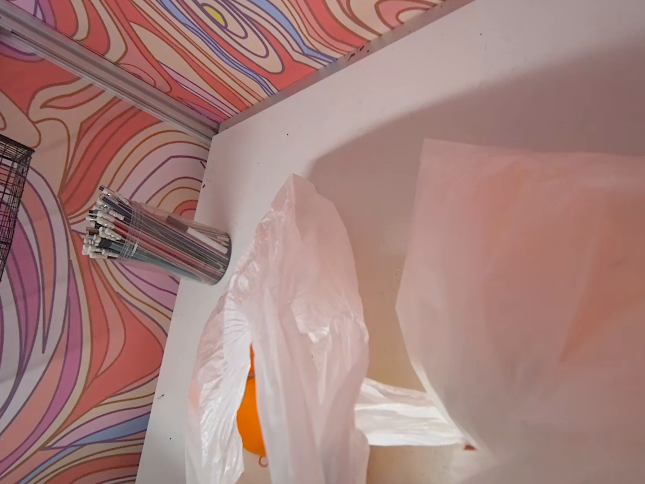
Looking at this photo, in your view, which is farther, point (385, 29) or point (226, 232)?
point (226, 232)

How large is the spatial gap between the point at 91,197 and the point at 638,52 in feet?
2.419

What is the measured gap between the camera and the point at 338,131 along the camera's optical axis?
18.40 inches

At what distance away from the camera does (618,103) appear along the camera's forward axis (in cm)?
25.2

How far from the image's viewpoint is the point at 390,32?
47.4 cm

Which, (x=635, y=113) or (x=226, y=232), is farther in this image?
(x=226, y=232)

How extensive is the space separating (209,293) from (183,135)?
0.340 meters

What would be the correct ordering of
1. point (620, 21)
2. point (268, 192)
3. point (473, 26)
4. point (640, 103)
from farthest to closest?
1. point (268, 192)
2. point (473, 26)
3. point (620, 21)
4. point (640, 103)

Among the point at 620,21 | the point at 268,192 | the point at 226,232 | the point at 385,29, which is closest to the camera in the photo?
the point at 620,21

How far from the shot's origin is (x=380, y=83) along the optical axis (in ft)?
1.424

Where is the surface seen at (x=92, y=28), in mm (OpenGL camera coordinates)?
(-354, 305, -591)

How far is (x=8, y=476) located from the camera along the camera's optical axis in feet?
1.841

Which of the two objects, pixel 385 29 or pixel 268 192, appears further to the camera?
pixel 268 192

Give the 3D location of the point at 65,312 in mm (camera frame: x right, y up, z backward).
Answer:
(-438, -114, -622)

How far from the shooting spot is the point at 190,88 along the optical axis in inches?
27.26

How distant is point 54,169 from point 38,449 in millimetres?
433

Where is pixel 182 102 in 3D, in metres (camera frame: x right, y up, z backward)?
(-0.273, 0.250, -0.738)

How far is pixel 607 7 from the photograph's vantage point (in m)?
0.277

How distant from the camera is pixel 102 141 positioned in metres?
0.671

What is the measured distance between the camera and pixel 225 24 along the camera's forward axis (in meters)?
0.528

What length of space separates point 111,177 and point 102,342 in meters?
0.279

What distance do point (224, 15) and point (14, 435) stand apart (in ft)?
2.214

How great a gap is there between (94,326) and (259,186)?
38.5 cm
